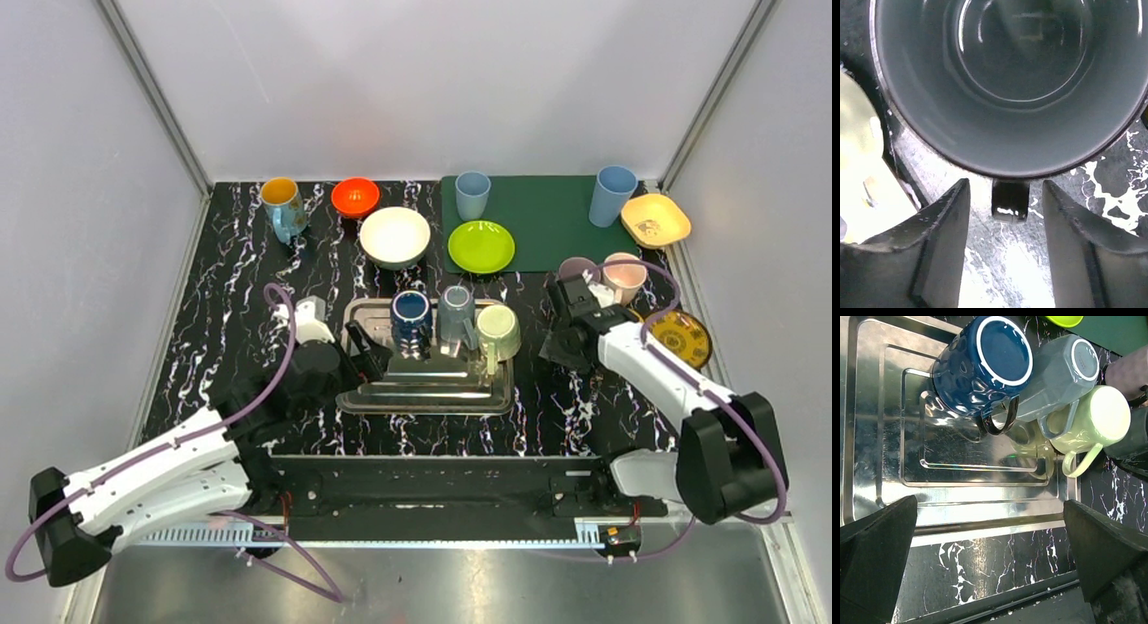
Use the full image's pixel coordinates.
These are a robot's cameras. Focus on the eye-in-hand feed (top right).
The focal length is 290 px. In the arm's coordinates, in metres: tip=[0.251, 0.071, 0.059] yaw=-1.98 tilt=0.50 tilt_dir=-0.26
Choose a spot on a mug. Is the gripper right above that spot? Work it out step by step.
Mug: at (1014, 65)
Going straight down, the gripper lands at: (1005, 186)
Error right in the image ≈ 0.002 m
Error up in the image ≈ 0.058 m
Image right, in the arm's axes = (cos(yaw), sin(yaw)) = (cos(-1.98), sin(-1.98)) = (-0.398, -0.917)
Image up, in the arm's axes = (-sin(yaw), cos(yaw)) = (0.917, -0.398)
Move = error right × image right + error up × image up = 0.002 × (-0.398, -0.917) + 0.058 × (0.917, -0.398) = (0.052, -0.025) m
New position = tip + move = (0.251, 0.071) + (0.052, -0.025) = (0.303, 0.046) m
Distance to move = √(0.052² + (-0.025)²) = 0.058 m
Lined up (within 0.02 m)? 0.058 ≥ 0.02, so no
